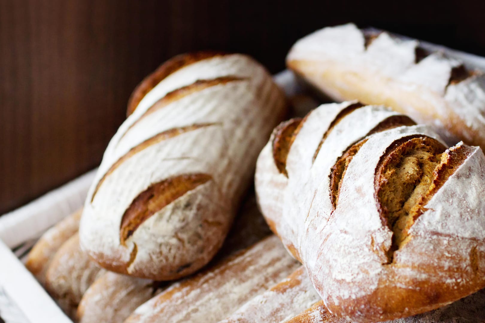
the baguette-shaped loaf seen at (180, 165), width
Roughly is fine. approximately 128mm
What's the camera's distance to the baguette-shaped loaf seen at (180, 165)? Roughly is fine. approximately 568mm
